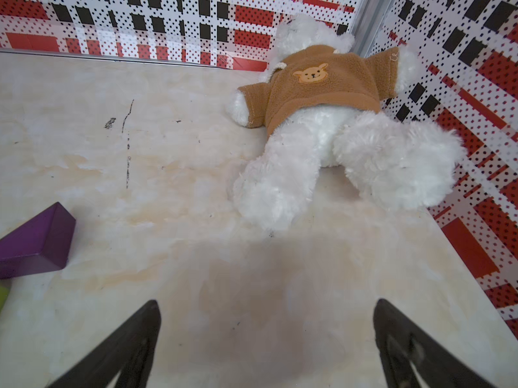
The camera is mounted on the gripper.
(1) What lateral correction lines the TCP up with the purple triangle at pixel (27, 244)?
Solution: 161 mm left
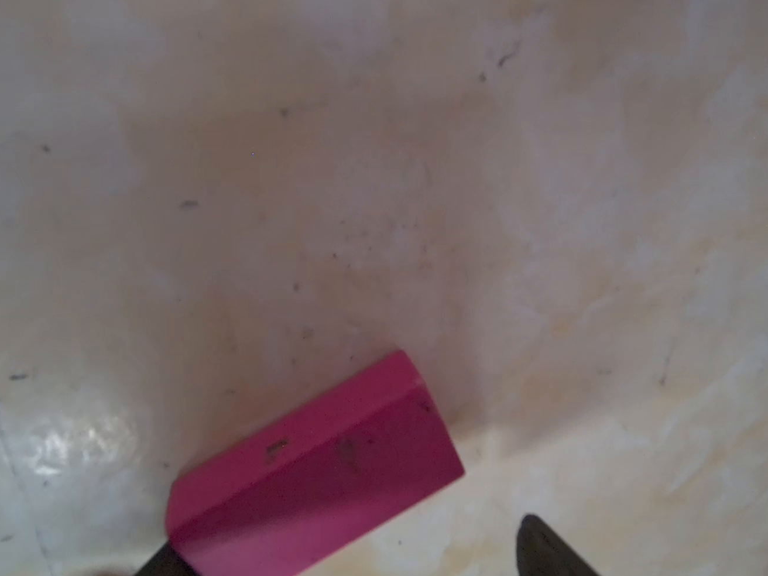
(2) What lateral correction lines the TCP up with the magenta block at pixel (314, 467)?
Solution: 9 mm left
